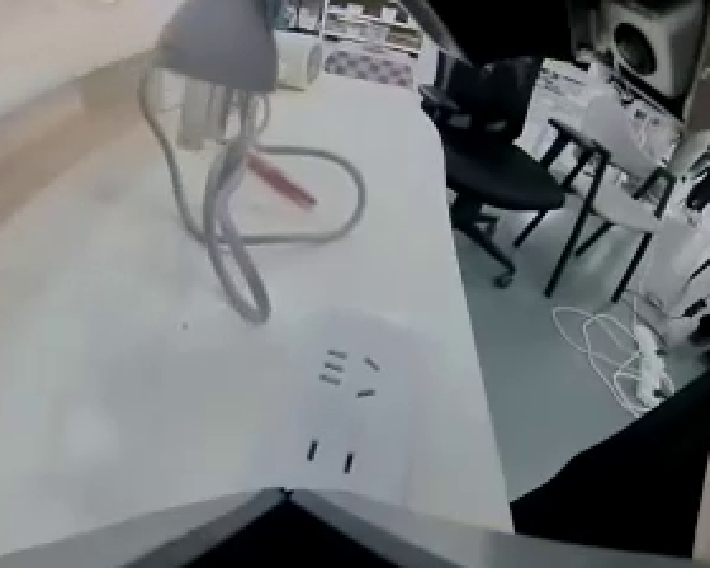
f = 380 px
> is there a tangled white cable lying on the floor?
yes, on the right
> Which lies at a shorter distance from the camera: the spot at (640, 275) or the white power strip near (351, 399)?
the white power strip near (351, 399)
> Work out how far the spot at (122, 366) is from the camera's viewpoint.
0.156 meters
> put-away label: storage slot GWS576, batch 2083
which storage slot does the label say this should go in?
the label says it goes in storage slot GWS576.
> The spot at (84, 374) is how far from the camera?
0.147 meters
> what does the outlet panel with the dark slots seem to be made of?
it looks like it's made of plastic.
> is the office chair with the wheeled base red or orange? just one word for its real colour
black
